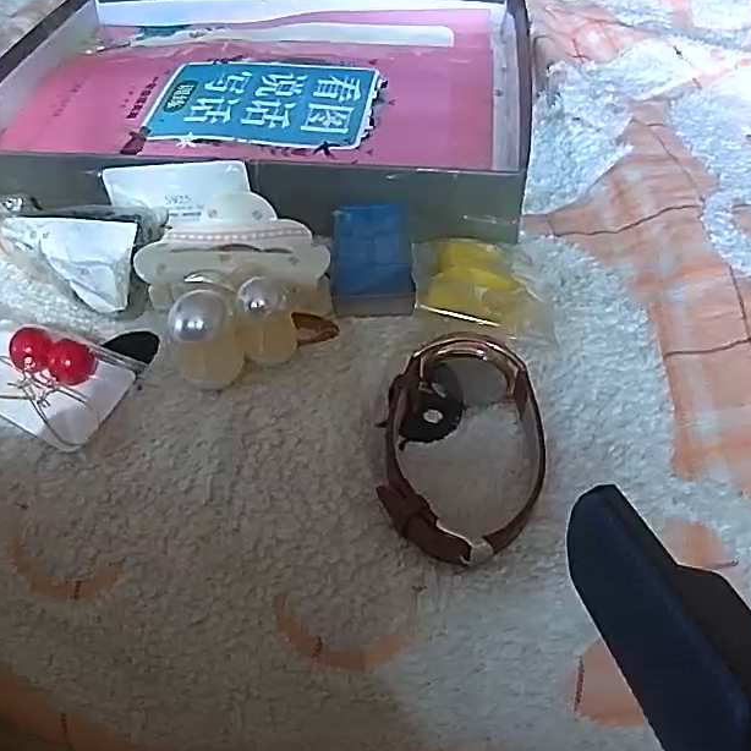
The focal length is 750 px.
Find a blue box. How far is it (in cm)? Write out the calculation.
Pixel: (371, 253)
Opposite edges: (333, 262), (411, 257)
Size in pixels = √((411 − 333)² + (262 − 257)²) = 78 px
Real size ≈ 2.9 cm
Depth = focal length × real size / size in pixels = 750 × 2.9 / 78 = 27.9 cm
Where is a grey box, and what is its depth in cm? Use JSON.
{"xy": [404, 191], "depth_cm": 29.9}
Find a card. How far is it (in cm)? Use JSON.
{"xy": [49, 360], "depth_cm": 25.9}
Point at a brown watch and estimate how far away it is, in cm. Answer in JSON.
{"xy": [460, 445], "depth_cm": 23.4}
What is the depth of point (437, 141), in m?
0.371
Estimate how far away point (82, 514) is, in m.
0.230
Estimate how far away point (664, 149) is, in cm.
33.8
